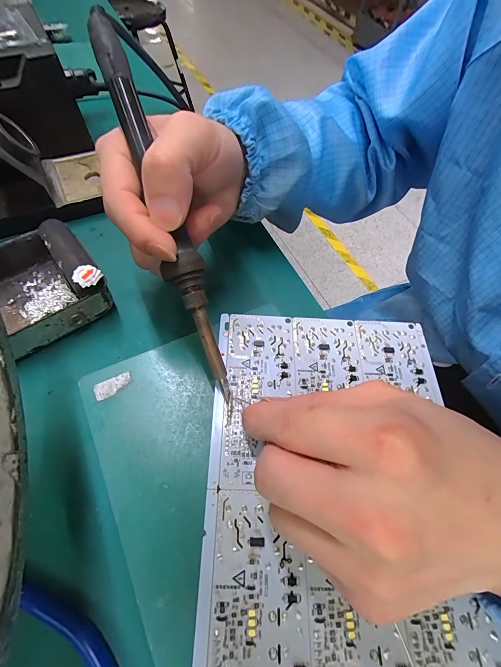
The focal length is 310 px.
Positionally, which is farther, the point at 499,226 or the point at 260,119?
the point at 499,226

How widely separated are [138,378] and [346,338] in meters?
0.14

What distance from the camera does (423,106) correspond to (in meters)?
0.24

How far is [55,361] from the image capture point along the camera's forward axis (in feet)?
0.69

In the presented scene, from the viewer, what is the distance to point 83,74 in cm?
30.1

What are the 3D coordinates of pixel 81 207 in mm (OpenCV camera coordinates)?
(-147, -110, 270)

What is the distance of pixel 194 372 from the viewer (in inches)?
8.20

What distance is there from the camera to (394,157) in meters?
0.29

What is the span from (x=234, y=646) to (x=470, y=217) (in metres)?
0.32

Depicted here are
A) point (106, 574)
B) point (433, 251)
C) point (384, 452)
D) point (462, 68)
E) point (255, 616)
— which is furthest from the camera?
point (433, 251)

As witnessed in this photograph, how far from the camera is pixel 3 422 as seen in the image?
15.1 cm

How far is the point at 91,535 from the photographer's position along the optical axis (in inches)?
6.62

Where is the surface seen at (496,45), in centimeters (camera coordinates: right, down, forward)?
(15.2, -17.9, 19.4)

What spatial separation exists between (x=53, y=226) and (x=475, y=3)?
12.47 inches

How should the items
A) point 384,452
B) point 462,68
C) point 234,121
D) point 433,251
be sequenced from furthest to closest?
point 433,251, point 462,68, point 234,121, point 384,452

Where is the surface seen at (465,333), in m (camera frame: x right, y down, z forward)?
(0.181, -0.001, 0.265)

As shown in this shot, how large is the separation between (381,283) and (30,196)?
1164mm

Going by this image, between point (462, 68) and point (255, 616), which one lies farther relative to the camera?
point (462, 68)

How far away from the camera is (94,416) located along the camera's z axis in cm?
19.0

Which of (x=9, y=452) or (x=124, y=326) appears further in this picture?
(x=124, y=326)

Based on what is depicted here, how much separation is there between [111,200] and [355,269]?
1.20 metres

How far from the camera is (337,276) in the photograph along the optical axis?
4.004 ft

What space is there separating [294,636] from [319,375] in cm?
12.1
